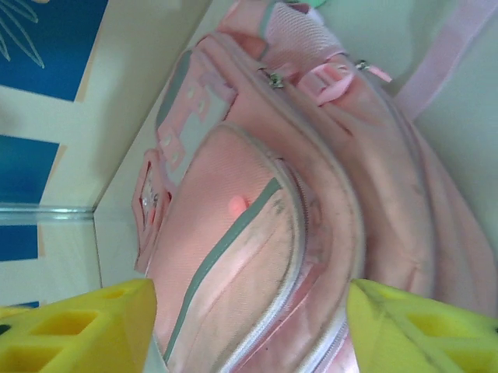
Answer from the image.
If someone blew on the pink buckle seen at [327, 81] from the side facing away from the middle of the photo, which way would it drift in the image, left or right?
left
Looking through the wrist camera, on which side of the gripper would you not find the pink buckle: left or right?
left
